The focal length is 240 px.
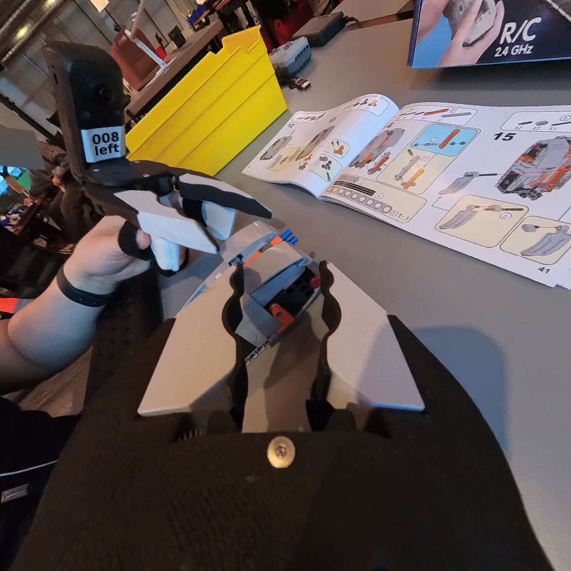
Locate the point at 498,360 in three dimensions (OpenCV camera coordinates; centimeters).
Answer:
(10.3, 3.6, 11.5)

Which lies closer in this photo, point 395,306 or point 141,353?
point 141,353

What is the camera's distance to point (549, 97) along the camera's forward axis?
0.170 metres

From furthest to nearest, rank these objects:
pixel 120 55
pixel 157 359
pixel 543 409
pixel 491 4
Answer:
pixel 120 55 → pixel 491 4 → pixel 543 409 → pixel 157 359

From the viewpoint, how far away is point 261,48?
13.00 inches

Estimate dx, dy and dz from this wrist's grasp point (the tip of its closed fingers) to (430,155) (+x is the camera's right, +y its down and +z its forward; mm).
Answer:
(117, -91, 39)

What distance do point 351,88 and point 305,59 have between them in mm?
204

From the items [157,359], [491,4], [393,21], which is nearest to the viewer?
[157,359]

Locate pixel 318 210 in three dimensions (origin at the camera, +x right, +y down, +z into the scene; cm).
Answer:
(3.3, -7.4, 23.6)

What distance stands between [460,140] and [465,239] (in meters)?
0.093

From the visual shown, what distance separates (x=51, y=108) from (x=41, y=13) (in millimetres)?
1489

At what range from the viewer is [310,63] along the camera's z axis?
448 mm

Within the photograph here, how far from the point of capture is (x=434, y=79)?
0.797 feet

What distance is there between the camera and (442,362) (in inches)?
4.96

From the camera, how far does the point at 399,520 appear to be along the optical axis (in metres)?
0.041

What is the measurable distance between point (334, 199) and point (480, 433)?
0.198 m

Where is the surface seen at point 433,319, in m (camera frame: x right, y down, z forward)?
(0.085, 0.019, 0.138)

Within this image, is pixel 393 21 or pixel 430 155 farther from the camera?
pixel 393 21

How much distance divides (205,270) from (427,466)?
0.894 ft

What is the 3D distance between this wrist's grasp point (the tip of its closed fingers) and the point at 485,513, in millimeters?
128

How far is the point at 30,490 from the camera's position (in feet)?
0.664

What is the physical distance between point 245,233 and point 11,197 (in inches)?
243.21

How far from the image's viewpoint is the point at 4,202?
398.2cm

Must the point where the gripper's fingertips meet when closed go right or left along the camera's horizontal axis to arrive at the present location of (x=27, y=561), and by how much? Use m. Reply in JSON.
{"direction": "left", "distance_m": 0.042}

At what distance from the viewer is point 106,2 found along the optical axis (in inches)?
149.70

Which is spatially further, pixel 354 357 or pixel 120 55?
pixel 120 55

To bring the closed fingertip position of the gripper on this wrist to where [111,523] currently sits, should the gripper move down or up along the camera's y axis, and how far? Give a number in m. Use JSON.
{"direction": "down", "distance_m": 0.054}
